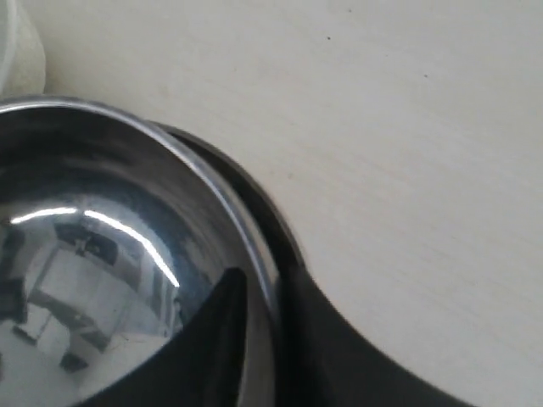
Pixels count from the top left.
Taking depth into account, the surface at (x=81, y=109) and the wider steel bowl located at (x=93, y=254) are 2.0 inches apart.
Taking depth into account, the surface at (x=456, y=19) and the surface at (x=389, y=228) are 3.9 inches apart.
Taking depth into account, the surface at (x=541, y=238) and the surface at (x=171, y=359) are 6.5 inches apart.
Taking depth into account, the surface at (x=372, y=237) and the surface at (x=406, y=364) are 2.1 inches apart.
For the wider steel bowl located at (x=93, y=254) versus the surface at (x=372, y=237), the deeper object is the surface at (x=372, y=237).
